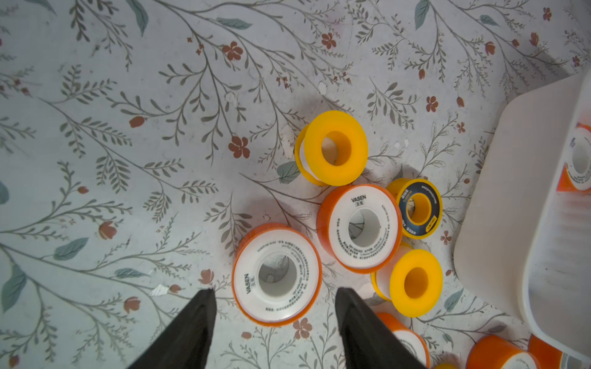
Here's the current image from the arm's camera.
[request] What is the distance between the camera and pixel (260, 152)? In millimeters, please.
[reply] 177mm
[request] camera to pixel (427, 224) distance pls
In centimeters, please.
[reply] 19.9cm
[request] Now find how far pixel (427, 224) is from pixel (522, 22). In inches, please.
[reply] 9.9in
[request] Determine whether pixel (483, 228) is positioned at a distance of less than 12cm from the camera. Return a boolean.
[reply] False
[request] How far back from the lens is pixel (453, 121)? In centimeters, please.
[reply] 21.8cm
